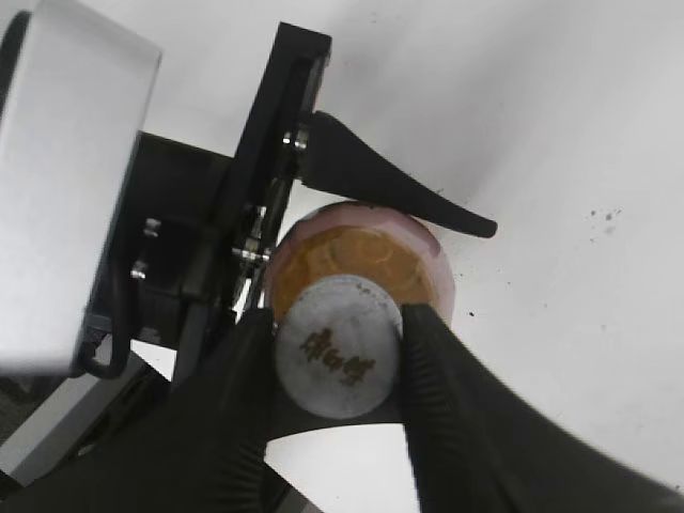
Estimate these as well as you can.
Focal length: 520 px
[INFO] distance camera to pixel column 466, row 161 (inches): 12.4
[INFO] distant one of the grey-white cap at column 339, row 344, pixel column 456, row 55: pixel column 456, row 55
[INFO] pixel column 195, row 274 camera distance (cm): 13.9
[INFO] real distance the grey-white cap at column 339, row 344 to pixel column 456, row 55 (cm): 24.5
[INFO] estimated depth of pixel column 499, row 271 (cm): 32.1
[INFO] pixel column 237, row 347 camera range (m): 0.096
